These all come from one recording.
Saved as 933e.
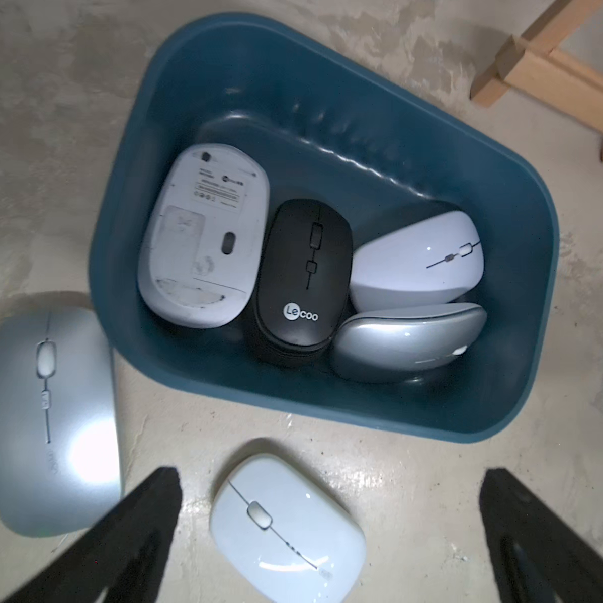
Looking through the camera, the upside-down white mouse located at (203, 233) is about 17.4 centimetres away.
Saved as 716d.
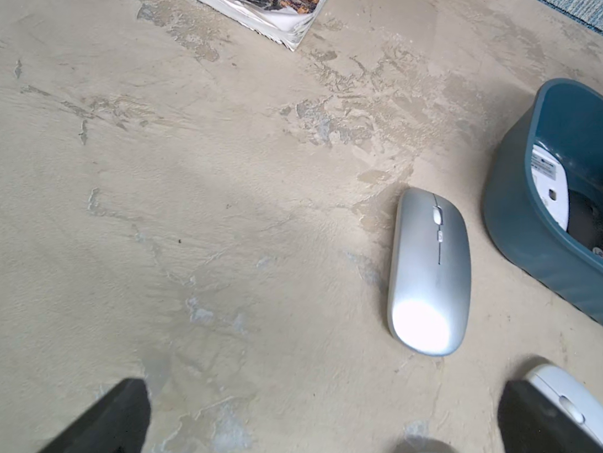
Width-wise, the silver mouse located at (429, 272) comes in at 5.5 centimetres.
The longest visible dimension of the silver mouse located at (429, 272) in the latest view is 10.3 centimetres.
